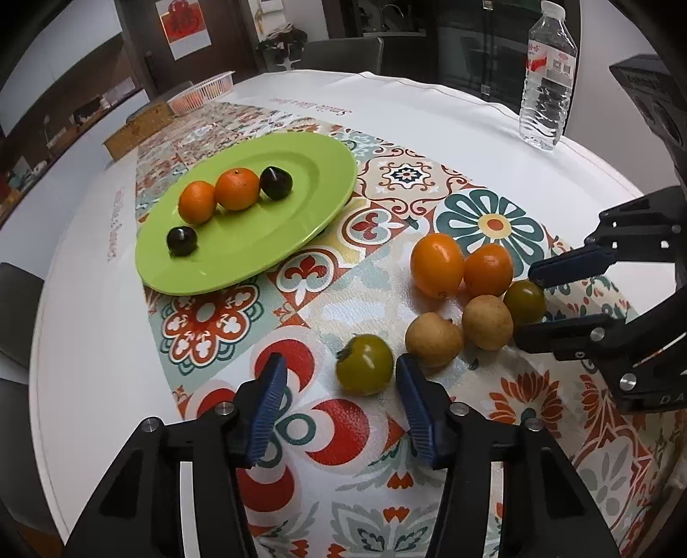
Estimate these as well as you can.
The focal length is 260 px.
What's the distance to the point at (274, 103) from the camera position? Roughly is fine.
About 43 cm

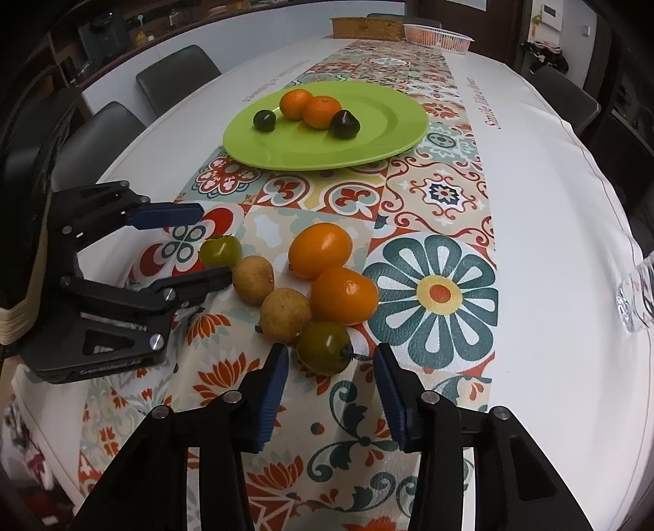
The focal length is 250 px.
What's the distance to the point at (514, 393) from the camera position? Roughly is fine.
About 11 cm

